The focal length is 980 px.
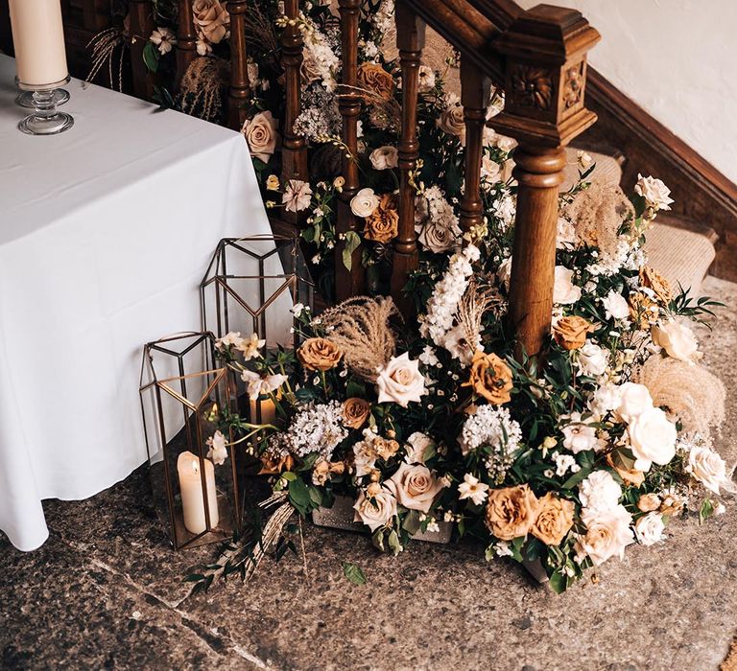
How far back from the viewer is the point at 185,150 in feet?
6.29

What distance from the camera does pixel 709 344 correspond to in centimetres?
270

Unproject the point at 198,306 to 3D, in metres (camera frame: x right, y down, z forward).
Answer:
(-0.35, -0.06, 2.02)

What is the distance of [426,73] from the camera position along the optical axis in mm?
2152

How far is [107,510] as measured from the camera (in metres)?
2.12

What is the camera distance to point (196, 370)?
2066 mm

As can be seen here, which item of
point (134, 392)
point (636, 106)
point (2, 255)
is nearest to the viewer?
point (2, 255)

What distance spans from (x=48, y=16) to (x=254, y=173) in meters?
0.50

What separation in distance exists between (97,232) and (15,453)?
0.42m

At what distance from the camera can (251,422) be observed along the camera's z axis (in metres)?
2.10

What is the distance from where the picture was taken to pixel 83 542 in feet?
6.70

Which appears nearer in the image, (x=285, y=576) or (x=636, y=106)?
(x=285, y=576)

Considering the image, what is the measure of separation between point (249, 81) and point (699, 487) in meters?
1.35

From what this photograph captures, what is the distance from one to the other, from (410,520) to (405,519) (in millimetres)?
14

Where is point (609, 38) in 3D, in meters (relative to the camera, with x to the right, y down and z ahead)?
(0.72, -0.89, 2.93)

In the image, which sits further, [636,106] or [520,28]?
[636,106]

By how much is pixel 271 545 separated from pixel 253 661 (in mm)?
287

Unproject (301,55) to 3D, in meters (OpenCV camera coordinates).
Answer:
(-0.14, -0.58, 2.04)

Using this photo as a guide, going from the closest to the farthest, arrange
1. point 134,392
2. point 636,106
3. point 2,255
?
1. point 2,255
2. point 134,392
3. point 636,106

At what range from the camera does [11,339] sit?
169 centimetres

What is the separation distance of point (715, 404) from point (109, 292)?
3.88 feet

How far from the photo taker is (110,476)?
1.94 meters
